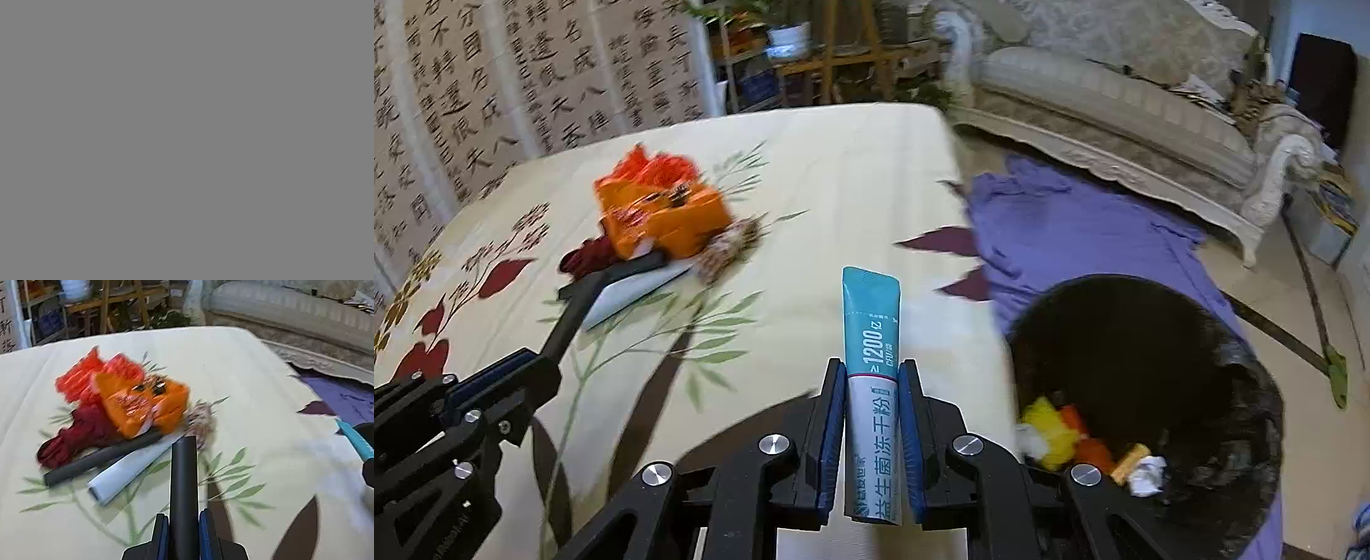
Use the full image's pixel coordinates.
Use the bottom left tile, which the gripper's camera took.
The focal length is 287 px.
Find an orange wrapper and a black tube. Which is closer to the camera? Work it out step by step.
Orange wrapper: pixel (142, 407), depth ~ 20.5 cm
Black tube: pixel (183, 511), depth ~ 11.7 cm
Depths: 11.7 < 20.5
Closer: black tube
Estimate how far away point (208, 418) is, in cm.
24.4
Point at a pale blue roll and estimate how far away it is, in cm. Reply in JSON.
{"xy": [128, 476], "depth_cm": 19.3}
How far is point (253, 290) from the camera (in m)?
1.477
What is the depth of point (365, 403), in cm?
143.4
